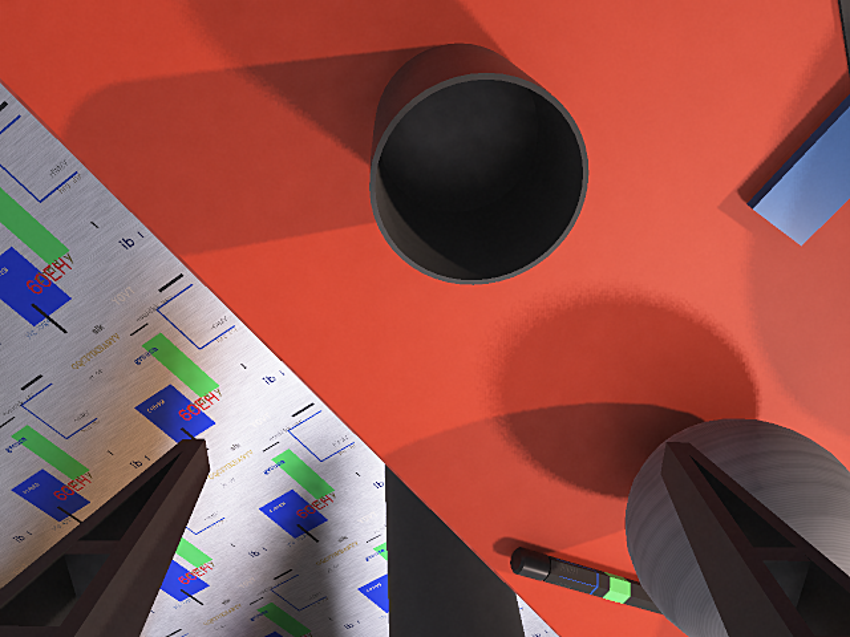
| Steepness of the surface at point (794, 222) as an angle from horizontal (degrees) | 0 |
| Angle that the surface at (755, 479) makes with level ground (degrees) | 77 |
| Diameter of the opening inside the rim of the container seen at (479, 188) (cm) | 3.9 |
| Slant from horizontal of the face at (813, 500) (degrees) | 63 |
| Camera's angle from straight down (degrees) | 32 |
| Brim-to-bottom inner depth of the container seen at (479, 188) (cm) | 3.4 |
